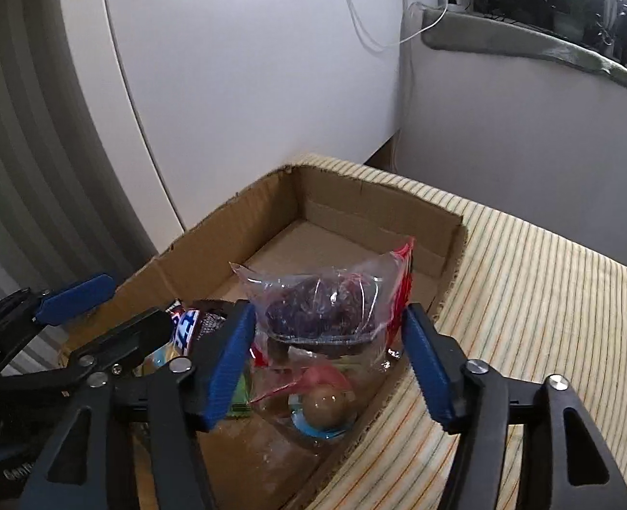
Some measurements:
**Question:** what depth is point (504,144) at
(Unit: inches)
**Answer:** Looks like 22 in.

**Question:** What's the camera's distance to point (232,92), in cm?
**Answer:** The camera is 27 cm from point (232,92).

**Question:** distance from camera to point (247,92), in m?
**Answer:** Approximately 0.29 m.

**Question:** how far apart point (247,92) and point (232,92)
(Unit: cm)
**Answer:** It's about 2 cm.

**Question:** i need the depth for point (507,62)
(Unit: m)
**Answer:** Depth: 0.42 m.

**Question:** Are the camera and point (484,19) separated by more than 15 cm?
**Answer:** Yes.

